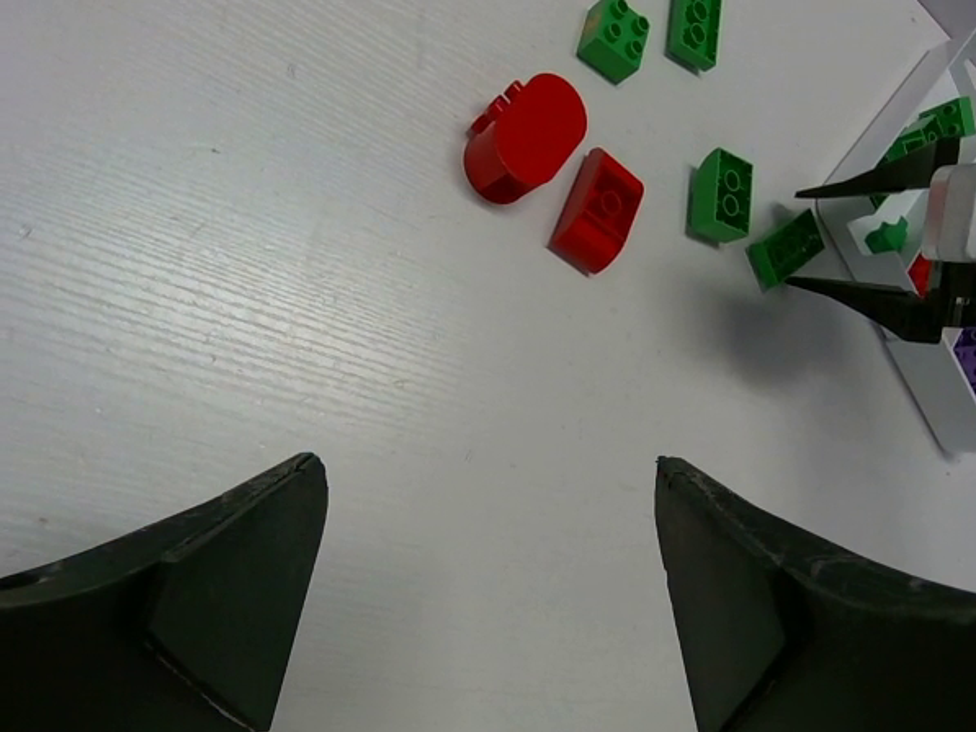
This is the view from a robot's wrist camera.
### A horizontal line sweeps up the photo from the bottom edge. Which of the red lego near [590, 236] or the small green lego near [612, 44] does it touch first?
the red lego

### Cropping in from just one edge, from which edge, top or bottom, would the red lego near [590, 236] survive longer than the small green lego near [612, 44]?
top

